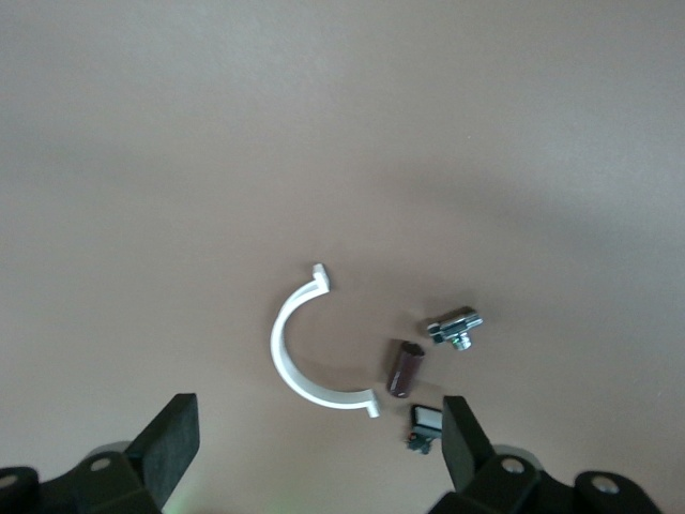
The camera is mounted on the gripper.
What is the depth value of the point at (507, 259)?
approx. 44.5 cm
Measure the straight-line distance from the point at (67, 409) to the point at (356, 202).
approx. 46.8 cm
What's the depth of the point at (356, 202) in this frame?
approx. 43.2 cm
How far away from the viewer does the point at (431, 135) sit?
approx. 40.7 cm
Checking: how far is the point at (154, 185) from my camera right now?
approx. 43.6 cm
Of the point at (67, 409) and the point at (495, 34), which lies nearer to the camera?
the point at (495, 34)
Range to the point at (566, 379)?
approx. 49.2 cm
